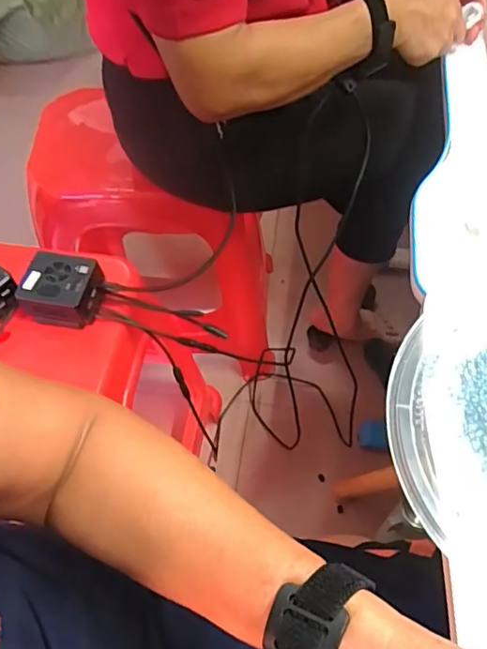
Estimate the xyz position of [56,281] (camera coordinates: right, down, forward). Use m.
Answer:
(-0.220, -0.046, 0.678)

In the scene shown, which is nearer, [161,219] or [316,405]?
[161,219]

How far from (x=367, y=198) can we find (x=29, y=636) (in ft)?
2.428

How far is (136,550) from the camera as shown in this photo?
0.907ft

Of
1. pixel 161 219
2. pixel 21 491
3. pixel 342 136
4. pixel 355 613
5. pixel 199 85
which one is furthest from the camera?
pixel 161 219

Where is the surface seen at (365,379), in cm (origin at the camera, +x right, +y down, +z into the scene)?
(27.2, 12.5, 114.4)

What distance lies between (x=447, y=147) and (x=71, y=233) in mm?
639

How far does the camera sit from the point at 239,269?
38.31 inches

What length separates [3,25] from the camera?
209.4 centimetres

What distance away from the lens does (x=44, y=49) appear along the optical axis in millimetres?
2055

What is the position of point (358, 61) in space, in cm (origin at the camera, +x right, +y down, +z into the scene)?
(12.7, -27.6, 59.5)

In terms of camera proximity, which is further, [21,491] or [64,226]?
[64,226]

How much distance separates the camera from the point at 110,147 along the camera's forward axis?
0.917 m

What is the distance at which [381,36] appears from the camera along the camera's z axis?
1.874 feet

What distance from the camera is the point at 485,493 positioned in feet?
1.003

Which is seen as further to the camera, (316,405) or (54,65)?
(54,65)

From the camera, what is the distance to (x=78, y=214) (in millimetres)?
931

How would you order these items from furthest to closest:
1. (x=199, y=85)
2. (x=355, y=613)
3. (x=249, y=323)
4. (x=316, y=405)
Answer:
1. (x=316, y=405)
2. (x=249, y=323)
3. (x=199, y=85)
4. (x=355, y=613)

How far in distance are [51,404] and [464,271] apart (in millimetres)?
380

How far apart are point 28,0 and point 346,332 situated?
1552mm

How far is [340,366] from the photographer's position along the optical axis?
118.0 cm

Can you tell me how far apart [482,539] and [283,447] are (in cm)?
79.2

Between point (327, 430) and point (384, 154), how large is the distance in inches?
22.04
